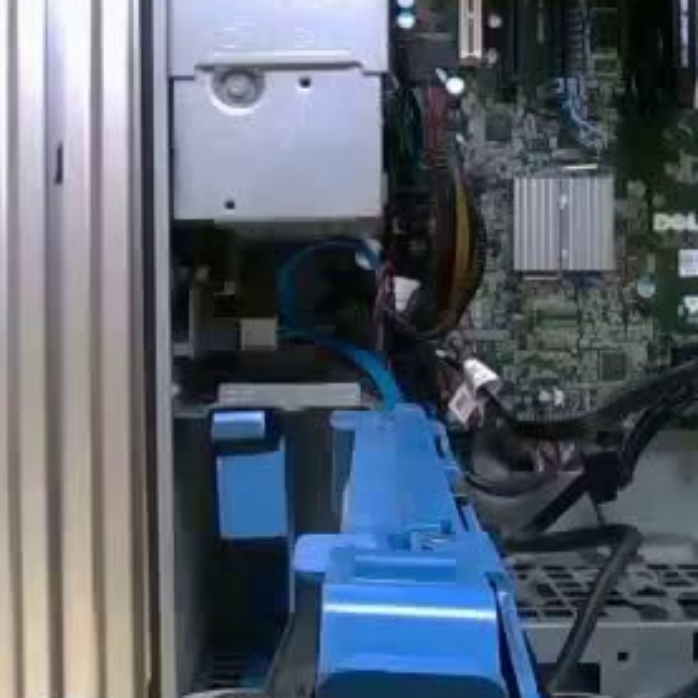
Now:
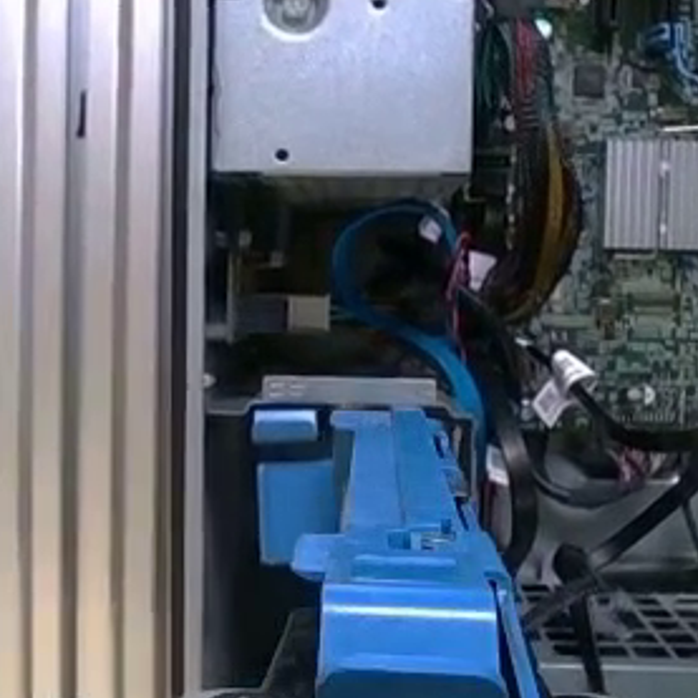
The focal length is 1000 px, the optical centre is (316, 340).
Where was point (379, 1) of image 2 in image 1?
[305, 81]
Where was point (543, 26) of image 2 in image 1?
[454, 84]
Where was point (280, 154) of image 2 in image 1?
[229, 205]
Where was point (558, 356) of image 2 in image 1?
[468, 364]
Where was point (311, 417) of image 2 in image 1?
[260, 417]
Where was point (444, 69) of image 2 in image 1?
[359, 135]
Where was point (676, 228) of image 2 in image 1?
[576, 252]
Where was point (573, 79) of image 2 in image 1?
[484, 126]
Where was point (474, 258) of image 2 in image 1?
[400, 283]
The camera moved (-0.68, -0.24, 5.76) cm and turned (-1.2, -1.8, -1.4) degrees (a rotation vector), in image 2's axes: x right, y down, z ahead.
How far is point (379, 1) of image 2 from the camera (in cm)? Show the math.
Match in image 1: (305, 81)
Lens distortion: small
With the camera's turn undone = (305, 81) rotated by (1.2, 1.8, 1.4) degrees = (343, 59)
Shift in y = 59 - 1 = 58 px
Pixels from centre = 59 - 340 = -281 px
Depth = (focal length * move down - pixels from centre * move ahead) / shift = (1000 * (-0.24) - (-281) * 5.76) / 58 = (-240 - (-1618.56)) / 58 = 1378.56 / 58 = 23.8 cm
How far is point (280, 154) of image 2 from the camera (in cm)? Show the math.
Match in image 1: (229, 205)
Lens distortion: small
With the camera's turn undone = (229, 205) rotated by (1.2, 1.8, 1.4) degrees = (264, 182)
Shift in y = 182 - 154 = 28 px
Pixels from centre = 182 - 340 = -158 px
Depth = (focal length * move down - pixels from centre * move ahead) / shift = (1000 * (-0.24) - (-158) * 5.76) / 28 = (-240 - (-910.08)) / 28 = 670.08 / 28 = 23.9 cm
